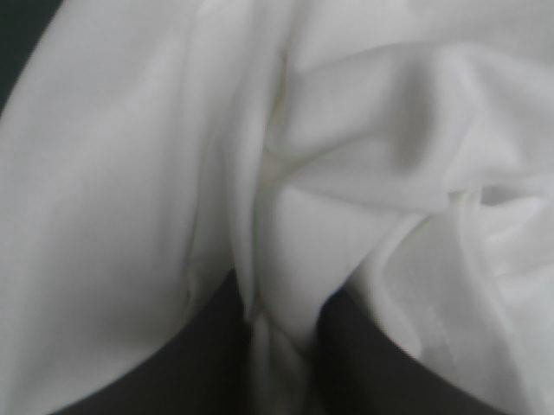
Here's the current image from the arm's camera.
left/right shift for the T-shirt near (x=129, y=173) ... 42 millimetres to the left
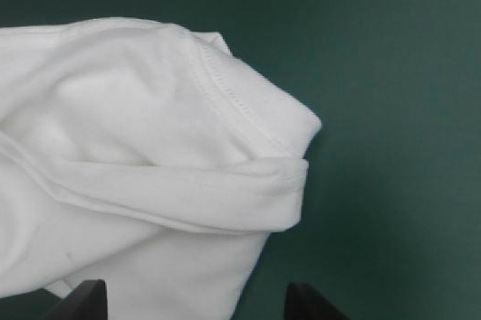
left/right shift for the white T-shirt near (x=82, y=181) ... 50 millimetres to the left
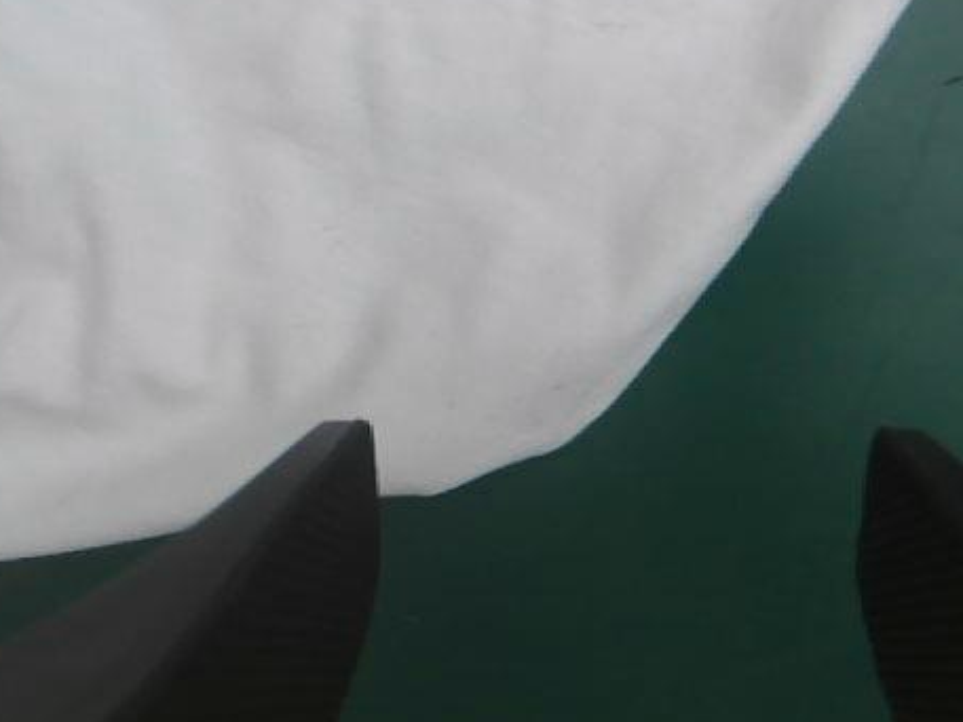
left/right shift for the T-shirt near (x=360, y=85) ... 48 millimetres to the left
